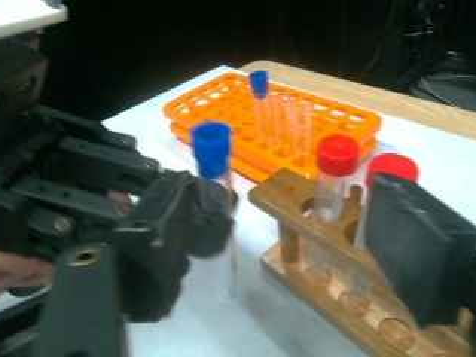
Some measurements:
Input: Teleop here, how wide is the blue cap at [211, 131] so I can set the jaws in mm? Return JSON.
Output: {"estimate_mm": 14}
Input: Work out how long the blue cap at [211, 131] is. Answer in mm. Return JSON.
Output: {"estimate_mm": 22}
Input: How much distance separates the camera from the blue cap at [211, 131] in mm? Return JSON.
Output: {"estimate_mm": 130}
